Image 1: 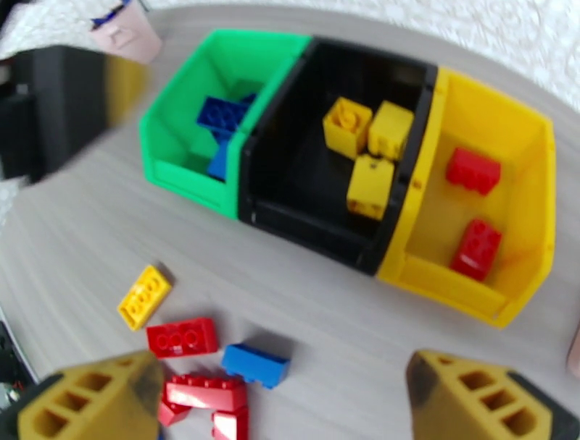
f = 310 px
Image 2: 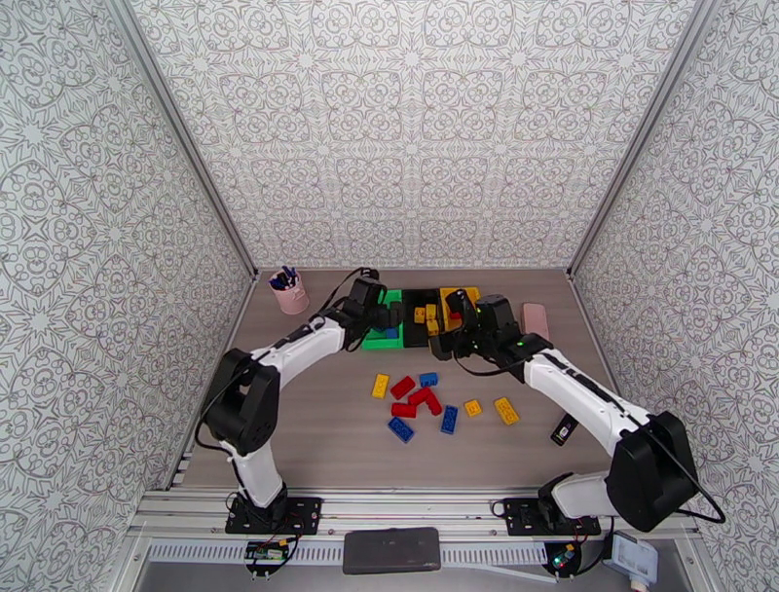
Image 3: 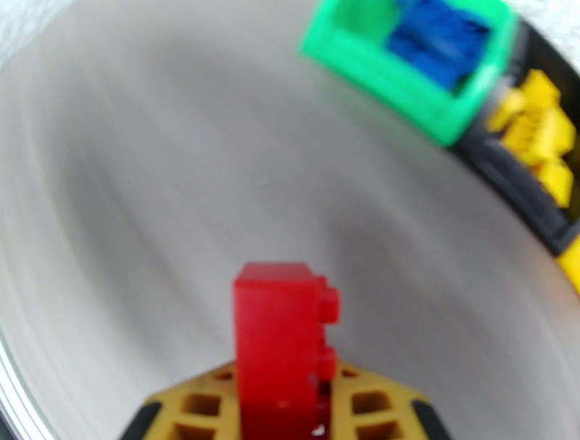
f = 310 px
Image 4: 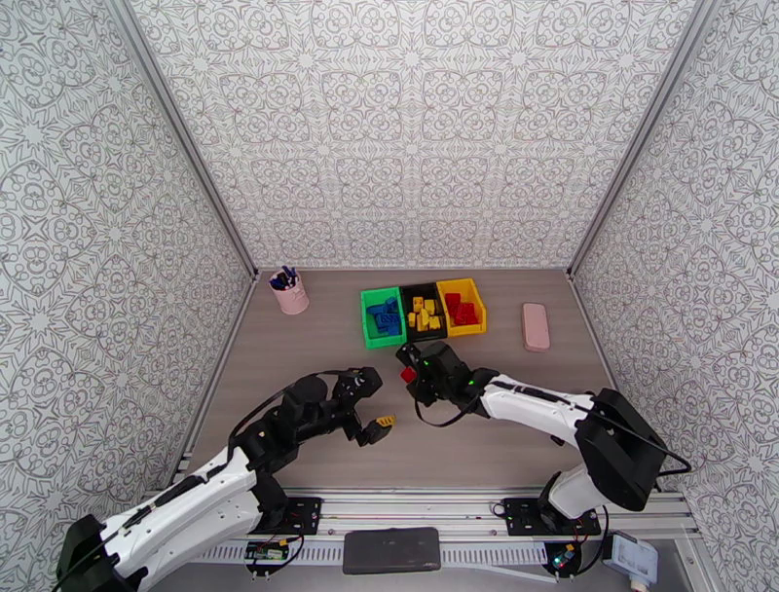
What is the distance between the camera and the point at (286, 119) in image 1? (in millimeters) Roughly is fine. 240
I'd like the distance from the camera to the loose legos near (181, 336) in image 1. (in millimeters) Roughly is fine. 240
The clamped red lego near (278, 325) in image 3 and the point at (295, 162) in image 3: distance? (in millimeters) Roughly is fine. 143
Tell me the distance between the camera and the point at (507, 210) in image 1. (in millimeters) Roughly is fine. 228
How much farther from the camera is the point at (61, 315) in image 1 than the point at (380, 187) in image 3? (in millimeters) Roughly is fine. 109
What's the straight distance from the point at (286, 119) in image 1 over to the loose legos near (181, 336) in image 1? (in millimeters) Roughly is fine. 206
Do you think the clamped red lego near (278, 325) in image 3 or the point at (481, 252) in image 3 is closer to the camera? clamped red lego near (278, 325) in image 3
